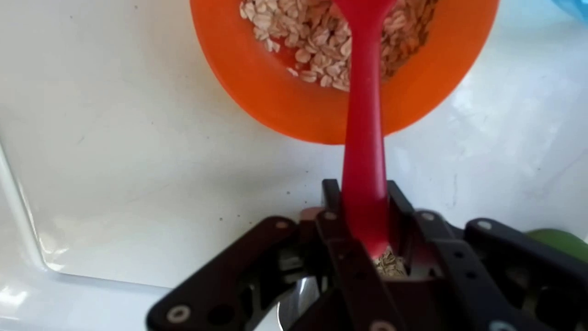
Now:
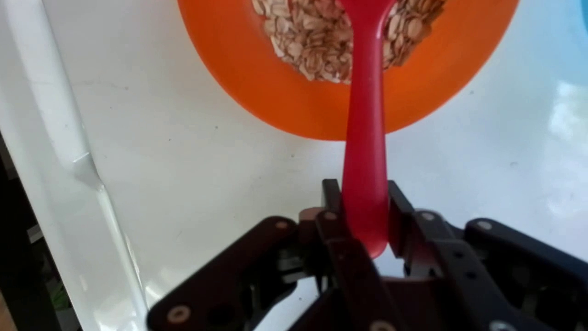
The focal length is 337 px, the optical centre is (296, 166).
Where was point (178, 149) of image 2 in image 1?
[84, 29]
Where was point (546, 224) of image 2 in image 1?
[460, 145]
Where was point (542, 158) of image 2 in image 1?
[469, 79]
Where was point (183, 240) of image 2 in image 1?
[86, 148]
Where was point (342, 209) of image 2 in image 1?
on the gripper
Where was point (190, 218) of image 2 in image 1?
[97, 121]
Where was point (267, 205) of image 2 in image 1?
[194, 110]
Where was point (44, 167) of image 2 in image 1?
out of view
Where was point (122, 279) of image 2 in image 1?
[1, 196]
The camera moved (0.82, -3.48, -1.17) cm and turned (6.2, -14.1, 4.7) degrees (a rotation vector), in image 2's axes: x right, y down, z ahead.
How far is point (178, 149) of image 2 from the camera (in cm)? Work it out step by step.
Match in image 1: (84, 29)
Lens distortion: small
Corrected for the turn = (84, 29) rotated by (-6.2, 14.1, -4.7) degrees = (183, 94)
Shift in y = 94 - 149 = -55 px
Pixels from centre = 94 - 166 = -72 px
Depth = (focal length × move down - pixels from centre × move ahead) / shift = (337 × (-3.48) - (-72) × (-1.17)) / (-55) = (-1172.76 - 84.24) / (-55) = -1257 / (-55) = 22.9 cm
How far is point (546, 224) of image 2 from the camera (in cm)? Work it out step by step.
Match in image 1: (460, 145)
Lens distortion: small
Corrected for the turn = (460, 145) rotated by (-6.2, 14.1, -4.7) degrees = (577, 162)
Shift in y = 162 - 224 = -62 px
Pixels from centre = 162 - 166 = -4 px
Depth = (focal length × move down - pixels from centre × move ahead) / shift = (337 × (-3.48) - (-4) × (-1.17)) / (-62) = (-1172.76 - 4.68) / (-62) = -1177.44 / (-62) = 19.0 cm
